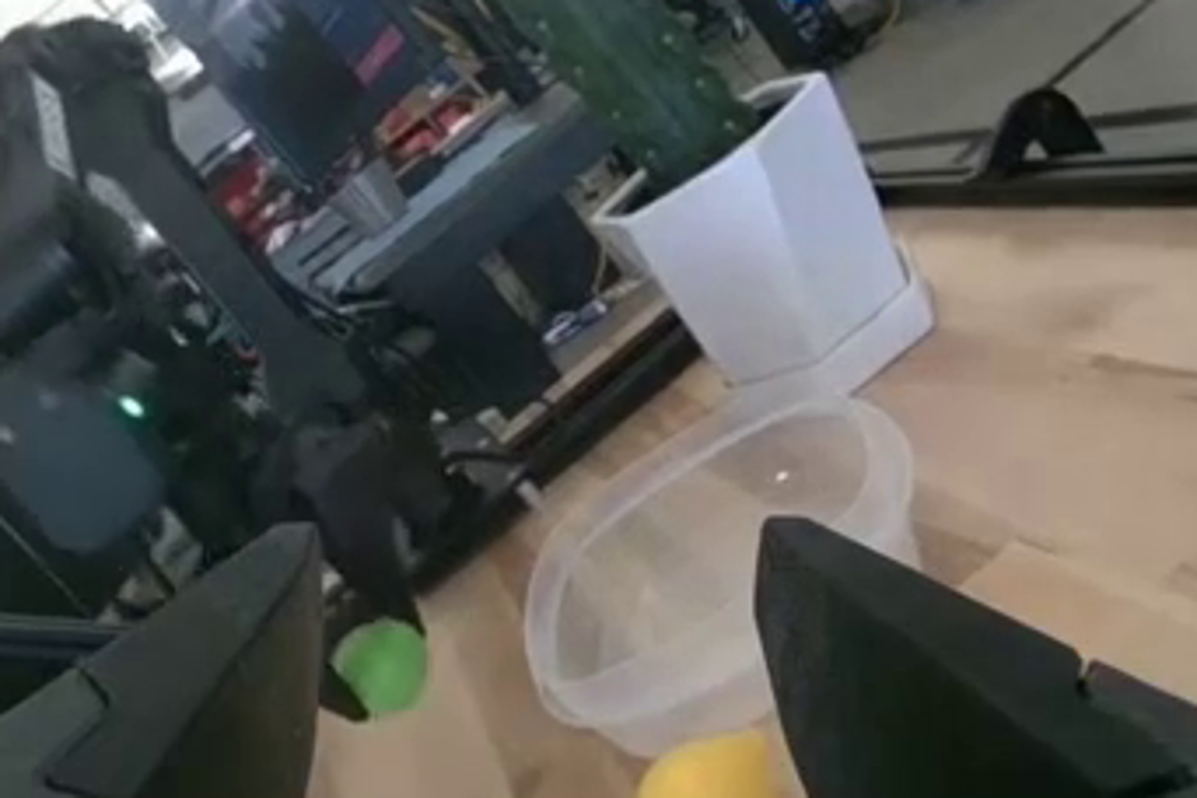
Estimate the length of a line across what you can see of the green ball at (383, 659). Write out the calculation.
Physical size ≈ 4.6 cm
Endpoints: (358, 626), (416, 701)
Apparent size = sqrt((416 - 358)^2 + (701 - 626)^2) = 95 px
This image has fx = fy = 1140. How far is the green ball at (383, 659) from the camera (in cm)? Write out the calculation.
Depth = focal length * physical size / apparent size = 1140 * 4.6 / 95 = 55.2 cm
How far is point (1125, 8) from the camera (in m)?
3.408
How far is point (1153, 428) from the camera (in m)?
0.408
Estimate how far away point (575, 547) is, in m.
0.553
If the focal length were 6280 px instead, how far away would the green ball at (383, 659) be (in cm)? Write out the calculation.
Depth = focal length * physical size / apparent size = 6280 * 4.6 / 95 = 304.1 cm
